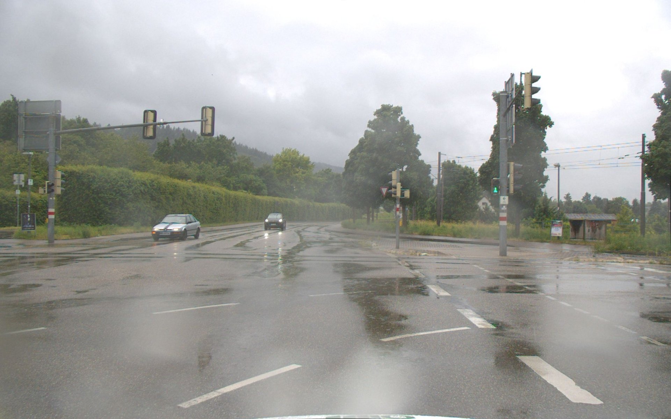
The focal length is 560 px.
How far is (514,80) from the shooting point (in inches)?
851

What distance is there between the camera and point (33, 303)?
9.26m

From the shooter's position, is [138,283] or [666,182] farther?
[666,182]

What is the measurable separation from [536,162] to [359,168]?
46.0ft

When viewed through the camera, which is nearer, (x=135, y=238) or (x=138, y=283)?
(x=138, y=283)

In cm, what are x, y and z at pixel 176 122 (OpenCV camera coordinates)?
(-775, -375, 2662)

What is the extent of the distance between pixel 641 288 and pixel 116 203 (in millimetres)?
34891

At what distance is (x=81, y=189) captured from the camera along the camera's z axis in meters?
37.6

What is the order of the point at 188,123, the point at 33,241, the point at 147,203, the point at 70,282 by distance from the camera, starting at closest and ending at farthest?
the point at 70,282
the point at 188,123
the point at 33,241
the point at 147,203

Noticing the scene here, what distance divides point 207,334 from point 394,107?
39.0 meters

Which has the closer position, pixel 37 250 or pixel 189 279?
pixel 189 279

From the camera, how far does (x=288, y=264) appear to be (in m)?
16.8

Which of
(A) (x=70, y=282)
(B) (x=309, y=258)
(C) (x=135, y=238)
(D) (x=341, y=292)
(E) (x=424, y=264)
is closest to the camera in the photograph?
(D) (x=341, y=292)

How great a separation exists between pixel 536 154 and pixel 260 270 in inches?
964

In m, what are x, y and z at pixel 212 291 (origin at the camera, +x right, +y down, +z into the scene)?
(-2.47, 1.56, 10.85)

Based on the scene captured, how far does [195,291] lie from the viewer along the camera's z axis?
10.6 meters

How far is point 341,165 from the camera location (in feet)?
178

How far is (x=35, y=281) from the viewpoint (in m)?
11.8

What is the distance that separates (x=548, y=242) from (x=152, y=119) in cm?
2267

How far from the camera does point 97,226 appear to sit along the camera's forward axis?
38.4 metres

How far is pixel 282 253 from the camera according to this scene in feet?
68.5

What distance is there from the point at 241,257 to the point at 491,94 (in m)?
22.5

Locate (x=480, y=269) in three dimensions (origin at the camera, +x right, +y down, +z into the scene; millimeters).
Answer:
(3888, 1680, 15794)
